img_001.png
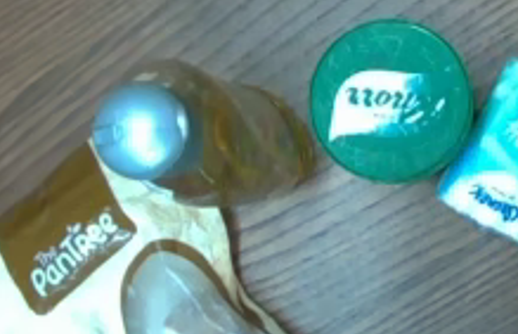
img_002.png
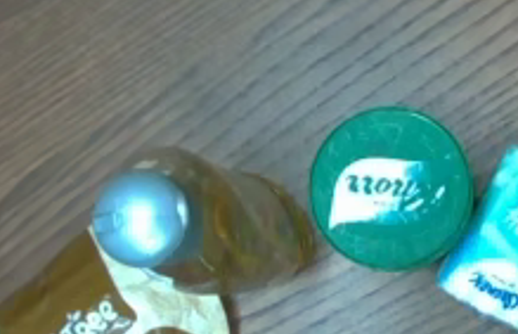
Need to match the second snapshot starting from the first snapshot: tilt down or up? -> Up
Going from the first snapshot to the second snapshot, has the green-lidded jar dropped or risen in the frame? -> Dropped
